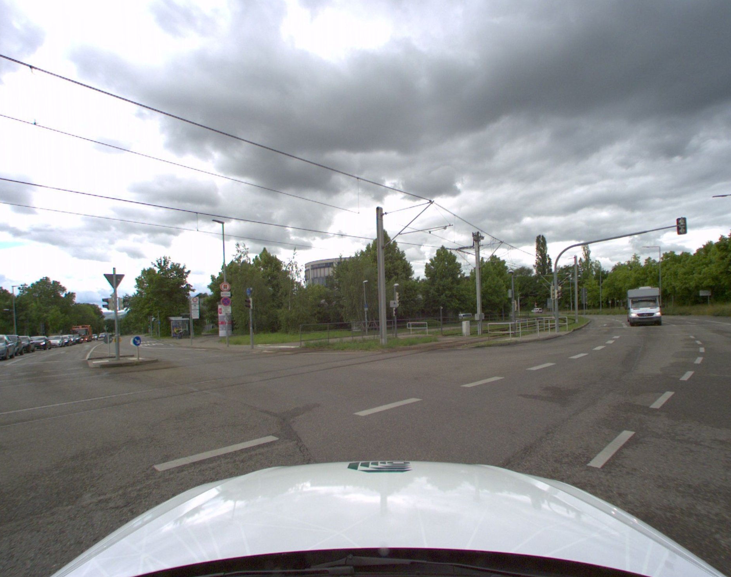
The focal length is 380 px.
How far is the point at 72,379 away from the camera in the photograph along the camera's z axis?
1227 centimetres

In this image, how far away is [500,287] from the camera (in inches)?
2249

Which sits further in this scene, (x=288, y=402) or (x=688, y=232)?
(x=688, y=232)

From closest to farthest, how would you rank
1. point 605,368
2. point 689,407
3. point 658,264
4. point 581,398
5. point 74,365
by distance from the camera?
point 689,407, point 581,398, point 605,368, point 74,365, point 658,264

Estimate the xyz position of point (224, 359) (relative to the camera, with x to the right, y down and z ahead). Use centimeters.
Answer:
(-630, 317, 1690)

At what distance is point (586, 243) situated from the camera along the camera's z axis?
984 inches

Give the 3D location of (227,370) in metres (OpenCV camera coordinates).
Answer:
(-4.75, 2.78, 12.96)

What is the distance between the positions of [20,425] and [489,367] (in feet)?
33.7

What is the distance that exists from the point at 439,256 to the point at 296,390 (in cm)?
4629

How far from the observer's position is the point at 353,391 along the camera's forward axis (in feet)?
26.5

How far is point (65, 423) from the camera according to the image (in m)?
6.33

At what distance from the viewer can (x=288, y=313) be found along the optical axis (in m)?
35.7

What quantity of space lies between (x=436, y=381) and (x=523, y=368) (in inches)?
115

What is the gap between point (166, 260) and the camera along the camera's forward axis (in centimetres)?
5422

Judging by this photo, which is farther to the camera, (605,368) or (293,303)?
(293,303)

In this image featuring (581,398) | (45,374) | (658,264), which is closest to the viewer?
(581,398)

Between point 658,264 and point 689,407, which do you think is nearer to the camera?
point 689,407

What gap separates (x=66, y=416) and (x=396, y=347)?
14538 millimetres

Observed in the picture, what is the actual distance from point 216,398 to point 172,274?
52.0 metres

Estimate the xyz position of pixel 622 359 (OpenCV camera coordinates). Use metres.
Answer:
(7.70, 2.12, 11.10)

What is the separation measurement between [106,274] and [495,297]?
4924 cm

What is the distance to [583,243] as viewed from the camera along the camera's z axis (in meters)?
25.1

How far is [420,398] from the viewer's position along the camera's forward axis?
7071mm
